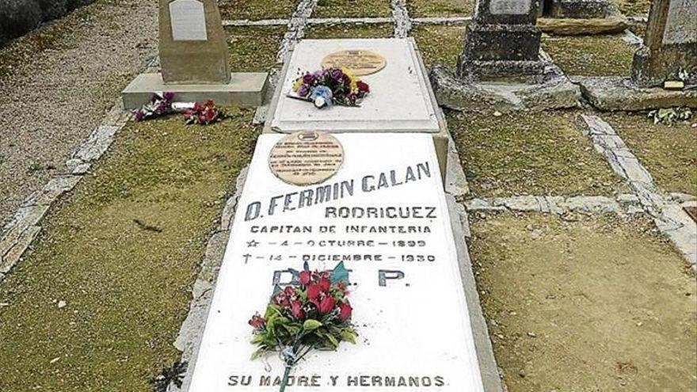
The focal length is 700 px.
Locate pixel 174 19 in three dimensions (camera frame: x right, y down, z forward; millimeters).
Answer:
(-1432, -1455, 5730)

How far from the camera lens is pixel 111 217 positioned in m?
4.32

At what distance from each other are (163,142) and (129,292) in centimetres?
198

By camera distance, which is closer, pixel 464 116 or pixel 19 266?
pixel 19 266

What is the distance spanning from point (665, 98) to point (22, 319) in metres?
4.86

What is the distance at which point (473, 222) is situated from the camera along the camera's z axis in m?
4.14

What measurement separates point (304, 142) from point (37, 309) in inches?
62.8

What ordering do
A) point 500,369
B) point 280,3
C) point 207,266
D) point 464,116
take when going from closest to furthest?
point 500,369 < point 207,266 < point 464,116 < point 280,3

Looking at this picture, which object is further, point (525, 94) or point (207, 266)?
point (525, 94)

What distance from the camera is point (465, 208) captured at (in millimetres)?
4262

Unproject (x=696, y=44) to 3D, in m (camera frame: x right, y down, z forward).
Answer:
(2.78, -1.21, 5.55)

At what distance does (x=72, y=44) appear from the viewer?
8102mm

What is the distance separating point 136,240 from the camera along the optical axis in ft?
13.4

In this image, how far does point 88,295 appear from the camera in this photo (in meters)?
3.58

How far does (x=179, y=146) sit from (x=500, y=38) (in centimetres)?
275

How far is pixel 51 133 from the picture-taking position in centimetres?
563

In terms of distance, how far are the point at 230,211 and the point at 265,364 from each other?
2043 millimetres

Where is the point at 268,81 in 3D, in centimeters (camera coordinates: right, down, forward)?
(-71, -102, 623)

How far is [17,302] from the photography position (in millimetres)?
3537

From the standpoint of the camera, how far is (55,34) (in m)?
8.46

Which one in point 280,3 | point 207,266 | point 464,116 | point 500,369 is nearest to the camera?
point 500,369

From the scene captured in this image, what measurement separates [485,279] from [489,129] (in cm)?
202
